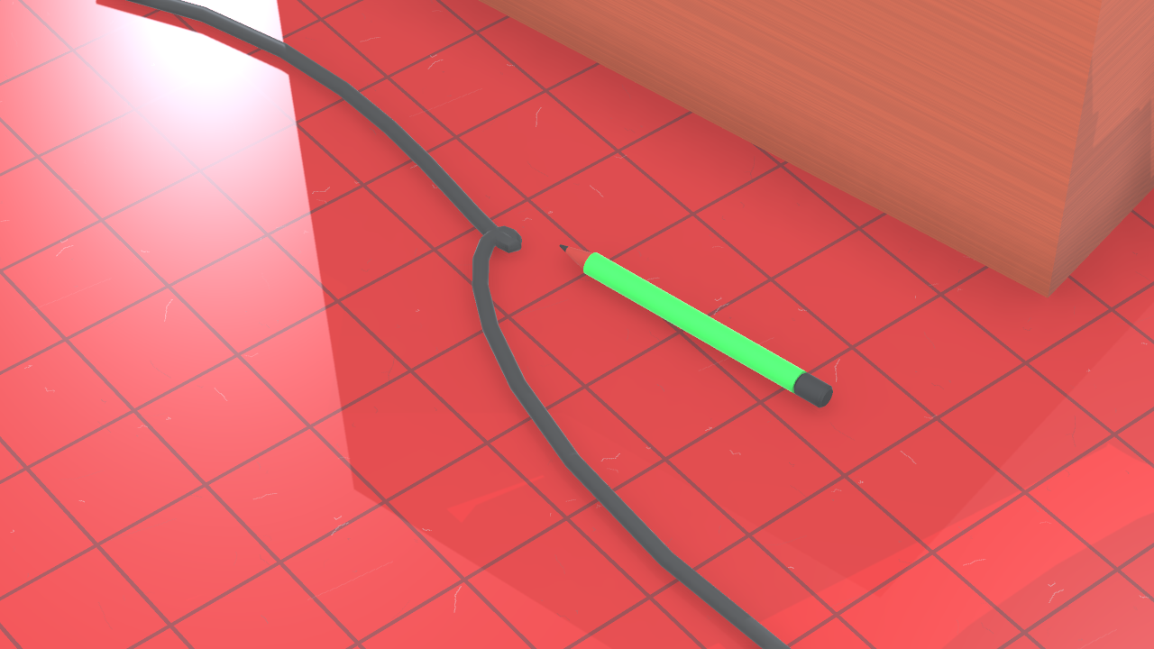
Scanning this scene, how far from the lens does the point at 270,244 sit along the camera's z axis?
1.213 m

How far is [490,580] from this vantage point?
1098 millimetres

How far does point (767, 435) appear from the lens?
114.9 cm

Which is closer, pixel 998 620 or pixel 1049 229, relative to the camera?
pixel 998 620

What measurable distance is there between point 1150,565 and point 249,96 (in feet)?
1.344

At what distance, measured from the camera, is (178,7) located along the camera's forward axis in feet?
4.271

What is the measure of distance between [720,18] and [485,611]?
0.895ft

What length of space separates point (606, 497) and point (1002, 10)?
224 mm

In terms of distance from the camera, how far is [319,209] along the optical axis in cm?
122.7

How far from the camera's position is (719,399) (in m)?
1.161

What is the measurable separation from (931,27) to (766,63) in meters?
0.089

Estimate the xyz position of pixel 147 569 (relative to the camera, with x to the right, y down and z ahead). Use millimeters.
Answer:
(-149, 85, 1098)

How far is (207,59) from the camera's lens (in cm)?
128.8

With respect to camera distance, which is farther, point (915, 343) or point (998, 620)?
point (915, 343)

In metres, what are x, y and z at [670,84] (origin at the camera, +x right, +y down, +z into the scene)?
(0.037, -0.096, 1.270)

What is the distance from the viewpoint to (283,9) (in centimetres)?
131.1
